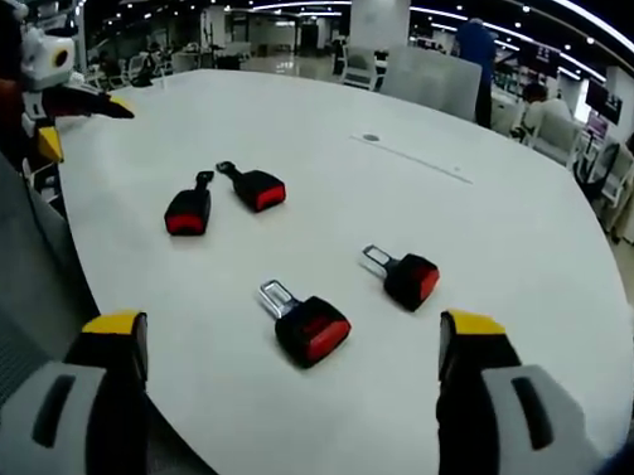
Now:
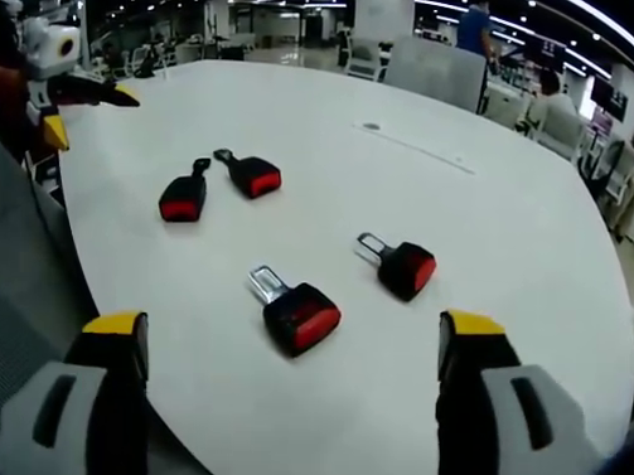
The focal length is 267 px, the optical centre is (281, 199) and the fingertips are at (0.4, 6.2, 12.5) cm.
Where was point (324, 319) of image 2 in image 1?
[335, 331]
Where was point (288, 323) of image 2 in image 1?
[301, 336]
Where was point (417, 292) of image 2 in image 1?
[422, 302]
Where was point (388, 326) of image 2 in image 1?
[395, 337]
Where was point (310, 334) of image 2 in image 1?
[322, 346]
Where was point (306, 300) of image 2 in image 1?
[317, 313]
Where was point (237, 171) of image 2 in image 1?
[242, 185]
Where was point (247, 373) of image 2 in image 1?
[261, 385]
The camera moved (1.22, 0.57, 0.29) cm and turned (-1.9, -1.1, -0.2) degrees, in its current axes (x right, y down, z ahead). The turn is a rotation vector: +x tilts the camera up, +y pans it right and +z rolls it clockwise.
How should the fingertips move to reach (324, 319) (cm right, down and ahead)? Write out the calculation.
Same point in image 1: (335, 331)
Lens distortion: too large to triangulate
Estimated depth ~ 18.5 cm
Right of the camera ~ 3.2 cm
Down from the camera ~ 9.0 cm
From the fingertips = (right, down, depth) - fingertips = (3.2, 9.0, 18.5) - (0.4, 6.2, 12.5) = (2.8, 2.8, 6.0) cm
Between the fingers? no
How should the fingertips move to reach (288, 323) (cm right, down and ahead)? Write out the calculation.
Same point in image 1: (301, 336)
Lens distortion: too large to triangulate
Estimated depth ~ 18.1 cm
Right of the camera ~ 0.5 cm
Down from the camera ~ 9.1 cm
From the fingertips = (right, down, depth) - fingertips = (0.5, 9.1, 18.1) - (0.4, 6.2, 12.5) = (0.1, 2.9, 5.6) cm
Between the fingers? no
